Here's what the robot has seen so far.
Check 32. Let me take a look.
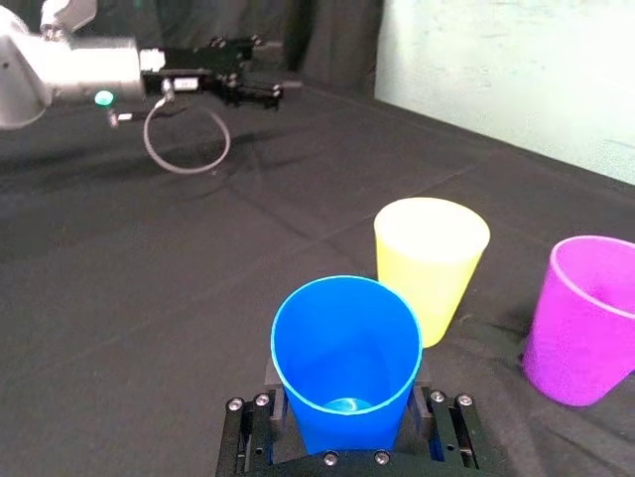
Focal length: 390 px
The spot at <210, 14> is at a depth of 76 cm.
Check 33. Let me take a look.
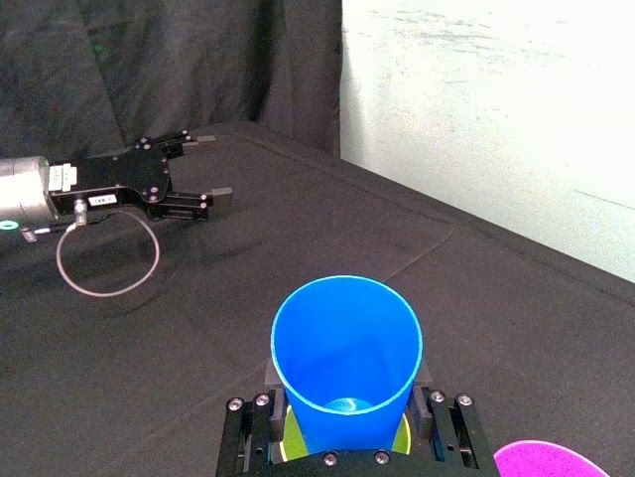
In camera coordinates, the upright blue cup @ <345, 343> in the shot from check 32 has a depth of 19 cm.
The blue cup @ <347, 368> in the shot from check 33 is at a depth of 19 cm.
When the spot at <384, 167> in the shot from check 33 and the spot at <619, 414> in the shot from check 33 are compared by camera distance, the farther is the spot at <384, 167> in the shot from check 33.
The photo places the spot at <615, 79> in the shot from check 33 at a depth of 54 cm.
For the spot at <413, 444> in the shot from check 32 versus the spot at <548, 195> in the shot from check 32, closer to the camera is the spot at <413, 444> in the shot from check 32.
